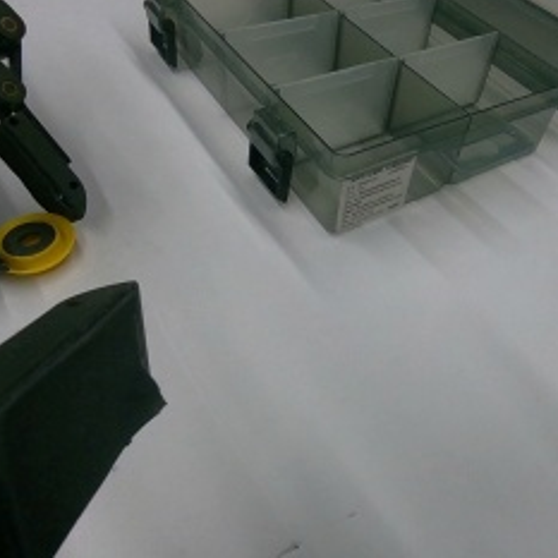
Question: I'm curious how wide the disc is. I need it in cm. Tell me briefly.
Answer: 2.5 centimetres wide.

